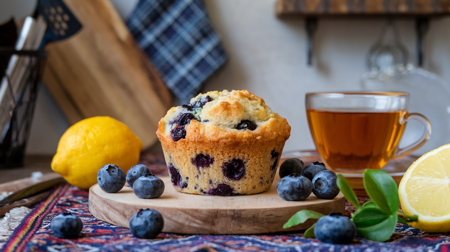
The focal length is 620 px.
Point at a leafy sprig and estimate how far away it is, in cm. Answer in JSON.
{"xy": [370, 211], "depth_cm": 33.1}
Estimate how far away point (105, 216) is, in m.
0.37
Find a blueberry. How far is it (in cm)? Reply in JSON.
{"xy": [335, 229], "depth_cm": 32.0}
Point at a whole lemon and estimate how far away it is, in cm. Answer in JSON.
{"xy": [94, 149], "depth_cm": 44.4}
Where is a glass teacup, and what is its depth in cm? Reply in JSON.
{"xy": [360, 128], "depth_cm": 45.5}
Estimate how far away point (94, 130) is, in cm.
45.1
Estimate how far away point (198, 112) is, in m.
0.40
